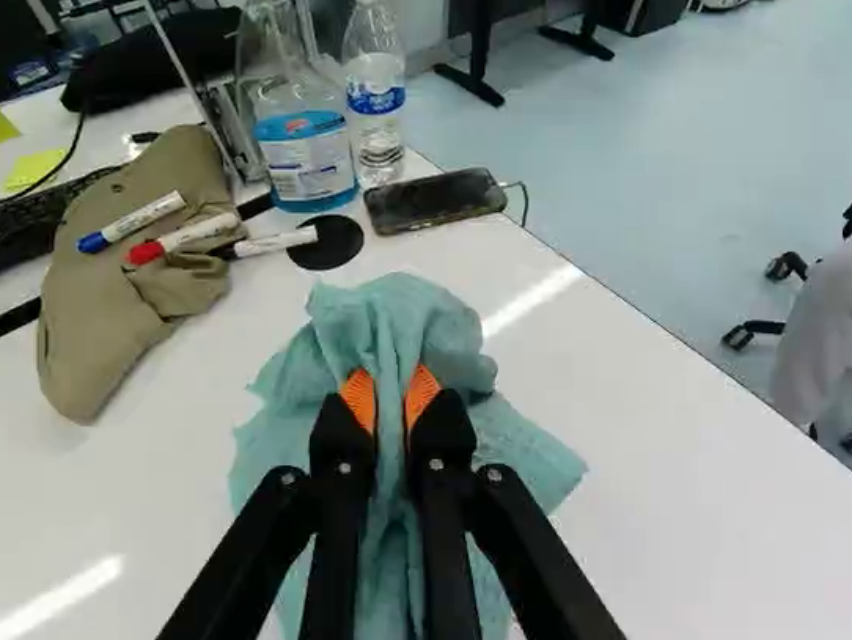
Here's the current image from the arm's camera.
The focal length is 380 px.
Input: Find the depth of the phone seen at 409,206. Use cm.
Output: Around 44.3 centimetres.
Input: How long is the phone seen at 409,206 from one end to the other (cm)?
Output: It's about 15.9 centimetres long.
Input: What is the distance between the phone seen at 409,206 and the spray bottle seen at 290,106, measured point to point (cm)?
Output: 16.3 centimetres or so.
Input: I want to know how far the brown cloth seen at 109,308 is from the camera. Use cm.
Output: That's 36.5 centimetres.
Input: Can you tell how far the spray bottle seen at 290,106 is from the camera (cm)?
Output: 36.6 centimetres.
